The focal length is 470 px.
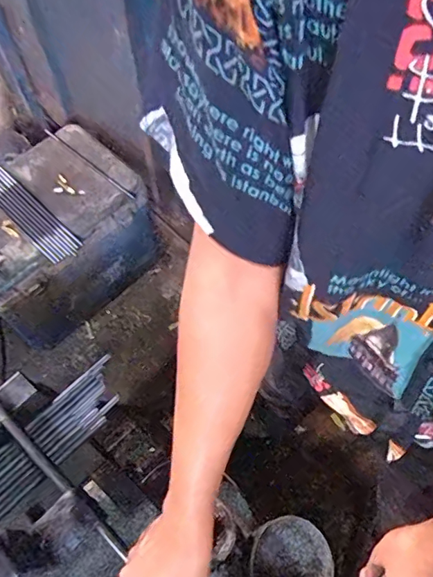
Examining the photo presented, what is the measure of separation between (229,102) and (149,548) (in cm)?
37.9

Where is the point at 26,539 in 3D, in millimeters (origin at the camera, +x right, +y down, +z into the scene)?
(-215, 286, 523)

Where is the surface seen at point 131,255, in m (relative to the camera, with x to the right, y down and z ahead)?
(-0.256, -0.096, 1.461)

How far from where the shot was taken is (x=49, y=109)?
1.736 m

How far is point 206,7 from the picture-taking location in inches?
8.95

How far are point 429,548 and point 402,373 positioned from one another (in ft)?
0.635

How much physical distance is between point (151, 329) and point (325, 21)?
1.406 m

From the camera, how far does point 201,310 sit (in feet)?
1.215

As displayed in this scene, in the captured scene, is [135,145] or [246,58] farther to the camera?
[135,145]

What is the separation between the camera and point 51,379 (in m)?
1.410

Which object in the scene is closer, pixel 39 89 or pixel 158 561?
pixel 158 561

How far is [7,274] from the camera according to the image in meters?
1.130

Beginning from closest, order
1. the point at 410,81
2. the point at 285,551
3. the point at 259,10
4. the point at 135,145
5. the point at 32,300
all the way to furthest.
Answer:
the point at 410,81, the point at 259,10, the point at 285,551, the point at 32,300, the point at 135,145

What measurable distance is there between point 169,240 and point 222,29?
133.1 cm

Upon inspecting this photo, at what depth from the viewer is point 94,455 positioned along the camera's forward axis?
681 mm

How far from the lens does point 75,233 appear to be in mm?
1190

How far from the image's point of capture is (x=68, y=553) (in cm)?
53.8

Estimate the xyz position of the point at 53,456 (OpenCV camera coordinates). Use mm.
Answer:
(-231, 240, 663)

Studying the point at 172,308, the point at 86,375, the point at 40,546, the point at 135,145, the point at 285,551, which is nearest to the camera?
the point at 40,546

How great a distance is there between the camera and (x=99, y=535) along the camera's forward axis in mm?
557

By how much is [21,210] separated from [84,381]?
27.33 inches

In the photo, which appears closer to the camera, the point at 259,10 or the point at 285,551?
the point at 259,10

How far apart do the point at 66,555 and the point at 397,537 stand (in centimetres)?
37.7
